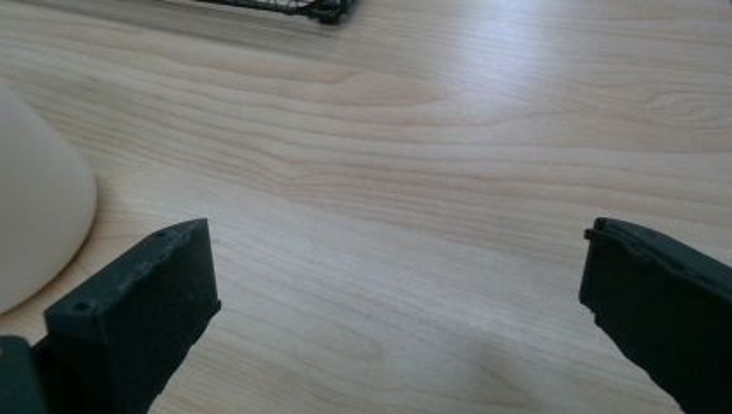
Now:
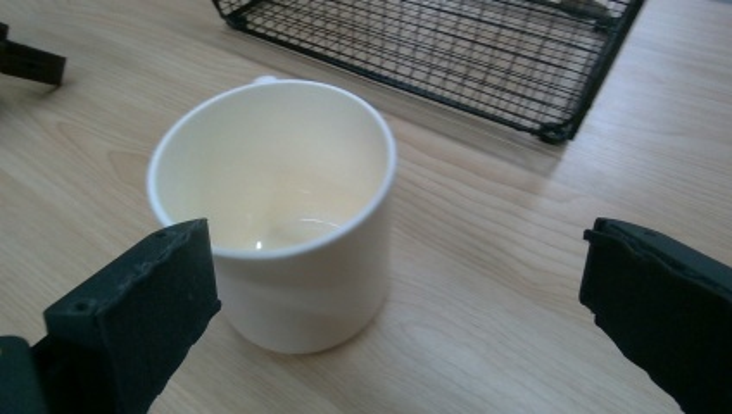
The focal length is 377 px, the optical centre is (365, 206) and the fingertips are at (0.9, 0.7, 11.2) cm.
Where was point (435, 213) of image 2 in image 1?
[182, 125]
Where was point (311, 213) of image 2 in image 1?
out of view
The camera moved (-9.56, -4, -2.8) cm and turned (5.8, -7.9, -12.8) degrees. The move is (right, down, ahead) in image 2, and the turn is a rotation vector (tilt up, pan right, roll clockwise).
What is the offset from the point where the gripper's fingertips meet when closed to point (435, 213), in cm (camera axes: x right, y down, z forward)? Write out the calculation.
Match in image 1: (182, 125)
Lens distortion: small
Corrected for the turn = (182, 125) rotated by (-5.8, 7.9, 12.8) degrees = (262, 137)
Shift in x = 262 - 435 = -173 px
Pixels from centre = 262 - 365 = -103 px
Depth = (focal length × move right - pixels from centre × move ahead) / shift = (377 × (-9.56) - (-103) × (-2.8)) / (-173) = (-3604.12 - 288.4) / (-173) = -3892.52 / (-173) = 22.5 cm
Right of the camera = (x - centre x) × depth / focal length = (435 - 365) × 22.5 / 377 = 4.2 cm
Down from the camera = (y - centre y) × depth / focal length = (213 - 206) × 22.5 / 377 = 0.4 cm
Offset = (right, down, depth) - fingertips = (4.2, 0.4, 22.5) - (0.9, 0.7, 11.2) = (3.3, -0.3, 11.3) cm
Between the fingers? no
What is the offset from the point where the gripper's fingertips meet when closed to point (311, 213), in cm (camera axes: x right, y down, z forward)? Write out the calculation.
Match in image 1: out of view, so can't triangulate
Estimated depth ≈ 20.7 cm
Right of the camera = (x - centre x) × depth / focal length = (311 - 365) × 20.7 / 377 = -3.0 cm
Down from the camera = (y - centre y) × depth / focal length = (213 - 206) × 20.7 / 377 = 0.4 cm
Offset = (right, down, depth) - fingertips = (-3.0, 0.4, 20.7) - (0.9, 0.7, 11.2) = (-3.9, -0.3, 9.5) cm
Between the fingers? no
